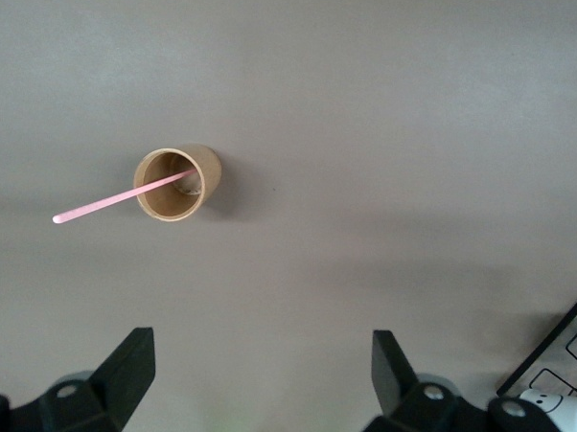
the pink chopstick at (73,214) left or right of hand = left
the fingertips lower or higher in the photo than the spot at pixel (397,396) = higher
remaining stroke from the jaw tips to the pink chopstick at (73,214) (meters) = 0.165
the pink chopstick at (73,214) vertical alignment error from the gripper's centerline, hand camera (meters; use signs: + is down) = -0.032
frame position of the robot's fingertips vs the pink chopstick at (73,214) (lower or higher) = lower
